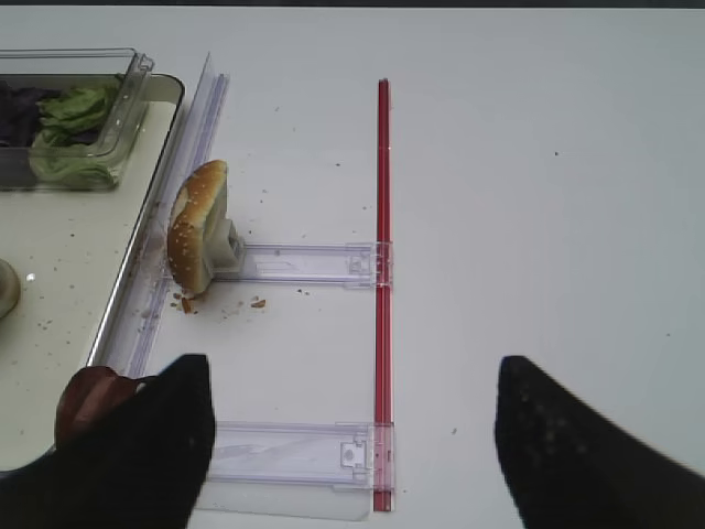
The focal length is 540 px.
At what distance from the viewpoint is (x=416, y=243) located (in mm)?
424

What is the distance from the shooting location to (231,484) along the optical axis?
318mm

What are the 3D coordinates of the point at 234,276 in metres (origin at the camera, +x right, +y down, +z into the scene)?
(-0.092, 0.021, 0.406)

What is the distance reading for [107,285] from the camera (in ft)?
1.32

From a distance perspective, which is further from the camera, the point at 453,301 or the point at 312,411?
the point at 453,301

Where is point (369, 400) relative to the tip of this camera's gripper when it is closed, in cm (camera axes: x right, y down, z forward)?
(0.9, 6.6, 22.8)

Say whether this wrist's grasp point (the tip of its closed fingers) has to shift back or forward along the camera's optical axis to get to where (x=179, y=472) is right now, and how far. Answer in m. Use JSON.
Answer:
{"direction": "back", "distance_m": 0.020}

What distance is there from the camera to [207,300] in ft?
1.29

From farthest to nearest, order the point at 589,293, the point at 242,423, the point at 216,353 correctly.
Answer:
the point at 589,293
the point at 216,353
the point at 242,423

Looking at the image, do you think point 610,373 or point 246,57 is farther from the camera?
point 246,57

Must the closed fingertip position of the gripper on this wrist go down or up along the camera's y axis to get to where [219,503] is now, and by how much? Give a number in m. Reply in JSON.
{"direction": "down", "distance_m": 0.114}

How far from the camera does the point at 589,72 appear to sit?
1.811ft

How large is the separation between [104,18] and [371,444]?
564mm

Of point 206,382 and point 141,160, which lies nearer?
point 206,382

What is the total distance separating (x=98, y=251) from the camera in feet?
1.38

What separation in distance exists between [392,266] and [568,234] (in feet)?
0.47

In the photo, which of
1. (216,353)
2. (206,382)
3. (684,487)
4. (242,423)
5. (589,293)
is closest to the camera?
(684,487)

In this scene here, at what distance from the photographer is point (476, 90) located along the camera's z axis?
537mm

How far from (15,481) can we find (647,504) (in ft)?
0.26

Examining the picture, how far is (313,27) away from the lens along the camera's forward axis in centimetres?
60.6

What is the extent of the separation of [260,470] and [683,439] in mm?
258

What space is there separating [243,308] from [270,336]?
0.104ft

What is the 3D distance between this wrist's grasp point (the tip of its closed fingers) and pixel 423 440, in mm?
234

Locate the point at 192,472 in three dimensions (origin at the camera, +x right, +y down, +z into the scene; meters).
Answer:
(-0.032, 0.044, 0.106)

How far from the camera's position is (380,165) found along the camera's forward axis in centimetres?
47.6

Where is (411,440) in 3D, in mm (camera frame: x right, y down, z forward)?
(35, 118, 333)

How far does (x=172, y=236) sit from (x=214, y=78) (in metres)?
0.27
